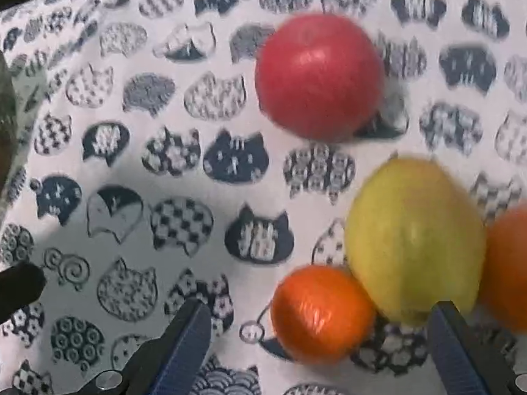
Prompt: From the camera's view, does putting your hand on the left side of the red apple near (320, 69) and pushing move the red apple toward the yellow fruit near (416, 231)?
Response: yes

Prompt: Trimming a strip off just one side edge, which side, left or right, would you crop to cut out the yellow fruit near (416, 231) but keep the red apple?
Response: right

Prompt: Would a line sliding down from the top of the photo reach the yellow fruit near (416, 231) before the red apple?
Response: no

